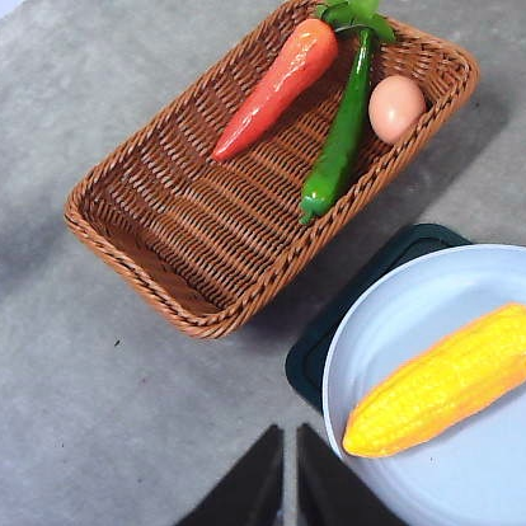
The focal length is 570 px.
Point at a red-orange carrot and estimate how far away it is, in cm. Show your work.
Location: (309, 50)
Edges: (229, 158), (328, 25)
Span in the image = sqrt((328 - 229)^2 + (158 - 25)^2) = 166 px
Real span: about 13.0 cm
Depth = focal length * real span / span in the image = 570 * 13.0 / 166 = 44.6 cm
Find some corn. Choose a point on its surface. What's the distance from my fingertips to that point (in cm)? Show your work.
Where the fingertips would meet: pixel (291, 440), depth: about 12.3 cm
Corn: pixel (482, 361), depth: about 32.0 cm
Forward = object depth - fingertip depth = 32.0 - 12.3 = 19.7 cm
Right of the fingertips: about 10.8 cm
Down from the fingertips: about 0.3 cm
Distance = sqrt(forward^2 + right^2 + down^2) = sqrt(19.7^2 + 10.8^2 + 0.3^2) = 22.5 cm
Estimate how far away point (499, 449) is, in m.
0.339
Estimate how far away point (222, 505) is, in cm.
8.5
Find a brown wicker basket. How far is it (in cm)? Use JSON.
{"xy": [202, 234], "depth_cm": 46.1}
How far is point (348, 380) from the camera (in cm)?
37.1
